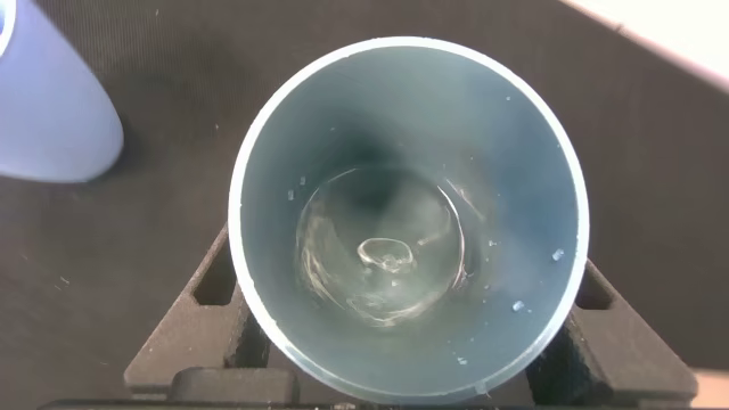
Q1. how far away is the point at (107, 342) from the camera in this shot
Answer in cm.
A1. 19.7

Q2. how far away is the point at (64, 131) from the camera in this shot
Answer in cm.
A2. 16.6

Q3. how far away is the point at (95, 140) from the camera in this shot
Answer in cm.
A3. 18.9

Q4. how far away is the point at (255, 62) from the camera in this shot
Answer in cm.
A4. 24.3

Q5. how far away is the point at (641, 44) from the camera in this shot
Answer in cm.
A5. 29.0

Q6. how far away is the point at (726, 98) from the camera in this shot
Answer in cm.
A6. 29.0

